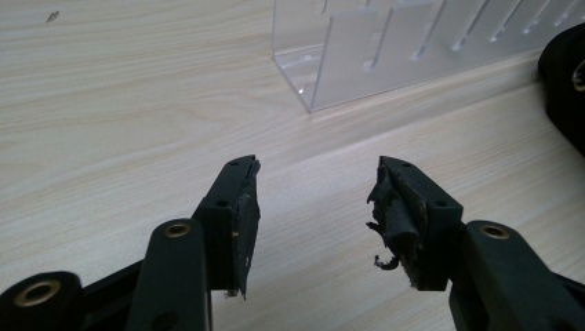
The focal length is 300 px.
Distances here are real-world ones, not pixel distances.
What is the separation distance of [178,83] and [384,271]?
0.179 metres

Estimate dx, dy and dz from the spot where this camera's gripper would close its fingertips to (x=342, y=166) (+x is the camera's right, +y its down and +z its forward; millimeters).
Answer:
(21, -7, 72)

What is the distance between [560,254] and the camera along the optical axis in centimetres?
16.8

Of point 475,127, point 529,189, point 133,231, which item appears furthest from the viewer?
point 475,127

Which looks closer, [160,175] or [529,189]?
[160,175]

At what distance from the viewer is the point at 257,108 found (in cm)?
20.5

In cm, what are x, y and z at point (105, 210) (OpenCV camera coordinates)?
(-9.7, 2.3, 15.4)

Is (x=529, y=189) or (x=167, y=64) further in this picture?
(x=167, y=64)

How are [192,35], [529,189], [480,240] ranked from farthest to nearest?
[192,35] → [529,189] → [480,240]

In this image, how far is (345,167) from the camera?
7.31 inches

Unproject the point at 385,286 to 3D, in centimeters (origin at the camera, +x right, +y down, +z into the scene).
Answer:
(4.6, 6.0, 14.8)

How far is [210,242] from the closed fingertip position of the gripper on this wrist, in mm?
50

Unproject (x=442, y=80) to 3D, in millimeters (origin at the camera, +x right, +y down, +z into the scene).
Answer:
(123, -70, 245)

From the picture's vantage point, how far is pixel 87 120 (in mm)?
184

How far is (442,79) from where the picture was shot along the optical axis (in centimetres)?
24.6

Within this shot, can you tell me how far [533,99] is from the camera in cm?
24.5

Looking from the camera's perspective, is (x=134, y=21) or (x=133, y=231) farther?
(x=134, y=21)

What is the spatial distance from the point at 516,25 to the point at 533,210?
0.146 metres

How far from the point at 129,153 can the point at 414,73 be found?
0.665ft

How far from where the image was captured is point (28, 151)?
0.551 ft

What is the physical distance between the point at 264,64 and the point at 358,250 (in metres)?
0.155

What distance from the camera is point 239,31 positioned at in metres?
0.253

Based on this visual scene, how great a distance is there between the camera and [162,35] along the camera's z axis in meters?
0.239

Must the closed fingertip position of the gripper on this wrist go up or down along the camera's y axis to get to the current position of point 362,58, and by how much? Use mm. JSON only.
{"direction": "up", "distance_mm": 73}

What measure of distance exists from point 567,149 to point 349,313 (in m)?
0.207

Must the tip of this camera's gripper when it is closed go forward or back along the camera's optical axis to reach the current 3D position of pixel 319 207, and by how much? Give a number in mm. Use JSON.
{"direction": "forward", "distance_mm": 55}

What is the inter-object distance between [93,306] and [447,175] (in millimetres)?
192
